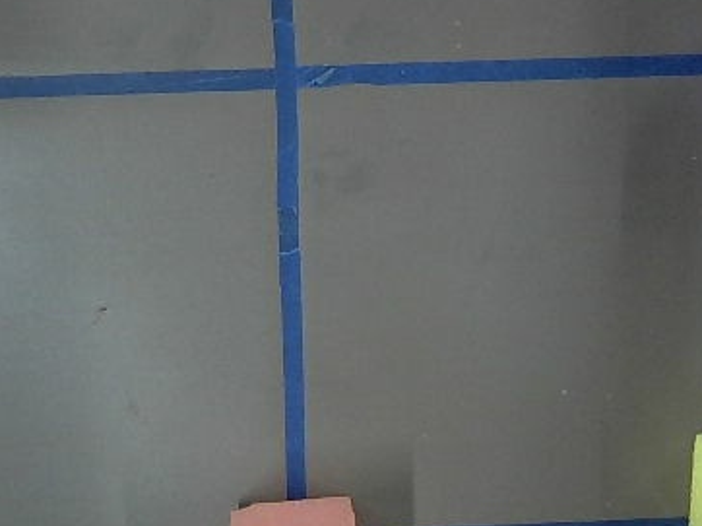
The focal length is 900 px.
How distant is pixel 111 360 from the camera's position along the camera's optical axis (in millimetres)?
445

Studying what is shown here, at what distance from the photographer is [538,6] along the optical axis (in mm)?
427

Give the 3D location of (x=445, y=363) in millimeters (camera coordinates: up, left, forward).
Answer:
(-51, -47, 459)

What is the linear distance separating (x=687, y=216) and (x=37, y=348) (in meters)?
0.327

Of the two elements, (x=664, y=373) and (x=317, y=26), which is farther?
(x=664, y=373)

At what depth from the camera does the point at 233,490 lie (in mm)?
464

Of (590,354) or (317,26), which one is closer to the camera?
(317,26)

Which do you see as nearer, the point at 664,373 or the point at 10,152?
the point at 10,152

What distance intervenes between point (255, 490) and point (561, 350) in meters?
0.172

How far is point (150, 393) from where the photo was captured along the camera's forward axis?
0.450 meters

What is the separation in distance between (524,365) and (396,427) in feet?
0.236

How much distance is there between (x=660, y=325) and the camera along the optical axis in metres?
0.464

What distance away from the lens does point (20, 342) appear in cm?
43.9

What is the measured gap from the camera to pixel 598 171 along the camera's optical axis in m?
0.445

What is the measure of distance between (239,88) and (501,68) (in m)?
0.124

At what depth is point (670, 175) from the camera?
449mm

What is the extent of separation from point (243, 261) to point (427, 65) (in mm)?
129

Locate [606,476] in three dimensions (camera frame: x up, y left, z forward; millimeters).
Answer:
(-111, -132, 479)

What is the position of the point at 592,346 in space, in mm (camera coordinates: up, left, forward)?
(-42, -121, 464)

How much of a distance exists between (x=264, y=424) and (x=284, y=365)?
0.032 m

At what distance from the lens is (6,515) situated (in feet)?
1.498
